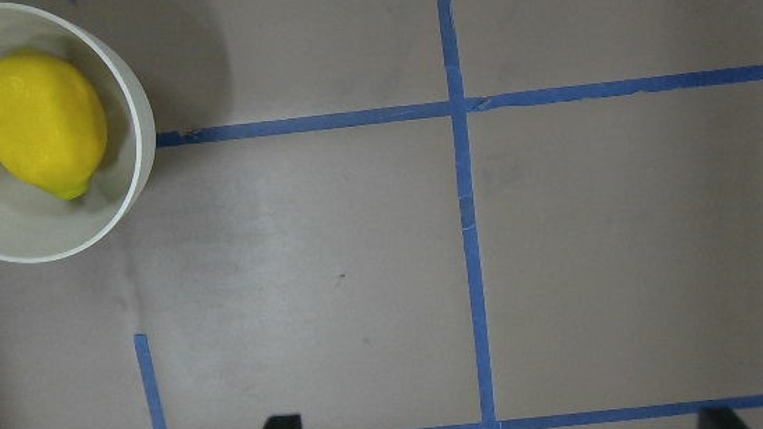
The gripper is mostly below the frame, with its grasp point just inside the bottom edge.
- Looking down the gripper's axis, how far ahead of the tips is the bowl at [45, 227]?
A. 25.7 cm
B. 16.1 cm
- A.
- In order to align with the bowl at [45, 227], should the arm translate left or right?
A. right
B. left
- B.
